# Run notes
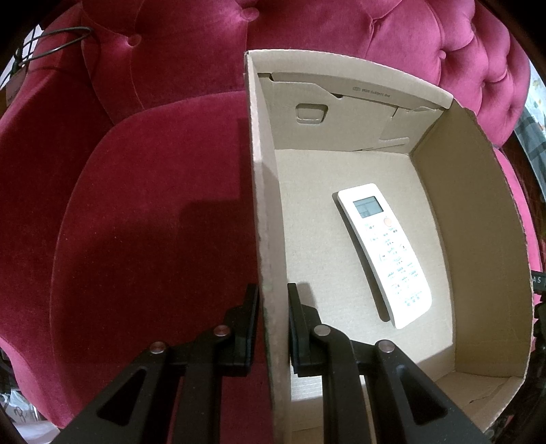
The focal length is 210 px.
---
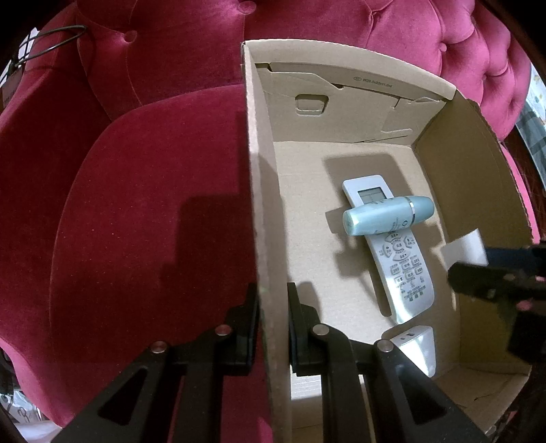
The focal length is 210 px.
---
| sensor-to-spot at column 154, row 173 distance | 204 mm |
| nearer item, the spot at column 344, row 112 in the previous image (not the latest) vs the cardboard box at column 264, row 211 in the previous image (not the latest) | The cardboard box at column 264, row 211 in the previous image (not the latest) |
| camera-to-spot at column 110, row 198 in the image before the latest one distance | 202 mm |
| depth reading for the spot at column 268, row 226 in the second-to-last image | 72 mm |
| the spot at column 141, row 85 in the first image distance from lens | 233 mm |
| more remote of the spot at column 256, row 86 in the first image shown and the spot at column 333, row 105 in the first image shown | The spot at column 333, row 105 in the first image shown |
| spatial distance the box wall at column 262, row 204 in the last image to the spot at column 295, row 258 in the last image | 111 mm |
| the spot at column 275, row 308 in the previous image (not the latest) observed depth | 66 mm |
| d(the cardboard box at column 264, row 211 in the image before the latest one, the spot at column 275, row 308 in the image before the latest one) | 33 mm |
